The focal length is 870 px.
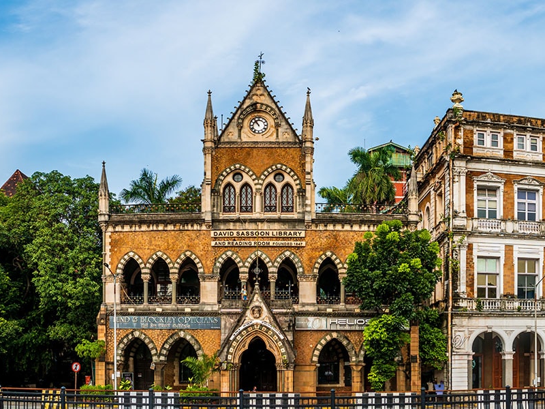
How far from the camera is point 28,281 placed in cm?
5681

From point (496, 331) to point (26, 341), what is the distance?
28290mm

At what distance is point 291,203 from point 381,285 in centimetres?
880

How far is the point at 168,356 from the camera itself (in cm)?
5145

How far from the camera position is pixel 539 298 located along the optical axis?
162 feet

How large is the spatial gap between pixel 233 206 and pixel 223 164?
2548 mm

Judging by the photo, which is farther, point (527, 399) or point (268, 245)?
point (268, 245)

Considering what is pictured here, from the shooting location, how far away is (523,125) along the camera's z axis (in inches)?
1980

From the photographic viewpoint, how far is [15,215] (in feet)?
184

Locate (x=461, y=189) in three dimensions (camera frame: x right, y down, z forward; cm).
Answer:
(1077, -83, 4946)

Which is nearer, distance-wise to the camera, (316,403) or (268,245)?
(316,403)

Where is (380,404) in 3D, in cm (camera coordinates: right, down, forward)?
(376, 696, 3019)

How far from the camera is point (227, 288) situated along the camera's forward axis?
52668mm

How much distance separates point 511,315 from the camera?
160 feet

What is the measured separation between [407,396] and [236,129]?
24.6m

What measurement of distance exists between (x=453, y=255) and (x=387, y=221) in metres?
4.29

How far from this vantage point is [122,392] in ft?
119

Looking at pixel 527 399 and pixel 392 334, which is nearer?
pixel 527 399

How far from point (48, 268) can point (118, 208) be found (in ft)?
18.3

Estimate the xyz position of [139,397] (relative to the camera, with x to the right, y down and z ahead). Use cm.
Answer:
(-481, 698, 3128)

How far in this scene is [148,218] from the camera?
51319mm
